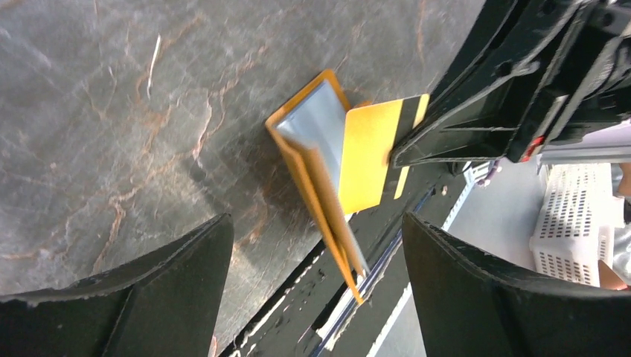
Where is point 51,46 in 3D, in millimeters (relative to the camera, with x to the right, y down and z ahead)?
(-120, -59, 142)

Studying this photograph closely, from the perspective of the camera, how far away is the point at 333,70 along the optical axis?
0.865 feet

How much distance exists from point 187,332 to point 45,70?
13.3cm

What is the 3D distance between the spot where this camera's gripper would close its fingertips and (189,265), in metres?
0.066

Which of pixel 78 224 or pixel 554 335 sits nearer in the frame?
pixel 554 335

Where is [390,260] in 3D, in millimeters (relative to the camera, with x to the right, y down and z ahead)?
(68, 79, 313)

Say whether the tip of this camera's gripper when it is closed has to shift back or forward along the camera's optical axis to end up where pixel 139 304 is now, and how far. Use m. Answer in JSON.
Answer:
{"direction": "back", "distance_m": 0.079}

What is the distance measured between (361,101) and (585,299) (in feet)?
0.845

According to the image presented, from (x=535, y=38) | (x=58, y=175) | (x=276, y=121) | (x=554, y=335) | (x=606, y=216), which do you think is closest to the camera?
(x=554, y=335)

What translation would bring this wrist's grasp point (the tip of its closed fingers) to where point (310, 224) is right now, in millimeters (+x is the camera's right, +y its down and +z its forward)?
(-6, 16, 98)

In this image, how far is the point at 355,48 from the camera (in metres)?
0.282

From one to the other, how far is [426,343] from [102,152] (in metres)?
0.166

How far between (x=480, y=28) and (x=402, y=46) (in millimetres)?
153

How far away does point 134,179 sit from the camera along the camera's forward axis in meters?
0.164

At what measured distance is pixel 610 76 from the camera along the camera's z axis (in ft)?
0.642

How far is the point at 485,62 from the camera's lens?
183mm

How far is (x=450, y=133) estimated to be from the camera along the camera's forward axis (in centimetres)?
20.2

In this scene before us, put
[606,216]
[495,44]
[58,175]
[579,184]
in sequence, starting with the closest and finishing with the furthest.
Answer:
[58,175], [495,44], [579,184], [606,216]

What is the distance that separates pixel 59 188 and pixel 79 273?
0.041 m

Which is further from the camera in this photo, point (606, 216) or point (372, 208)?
point (606, 216)

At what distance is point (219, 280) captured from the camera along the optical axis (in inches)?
4.92

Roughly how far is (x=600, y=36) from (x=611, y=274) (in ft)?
2.277

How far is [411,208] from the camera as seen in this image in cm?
34.4

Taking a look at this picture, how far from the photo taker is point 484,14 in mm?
188

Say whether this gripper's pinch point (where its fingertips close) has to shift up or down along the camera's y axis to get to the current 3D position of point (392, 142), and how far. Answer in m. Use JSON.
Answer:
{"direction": "up", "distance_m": 0.041}

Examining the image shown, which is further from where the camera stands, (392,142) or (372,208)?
(372,208)

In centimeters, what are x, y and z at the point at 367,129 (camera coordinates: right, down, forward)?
(2.7, -2.8, 18.1)
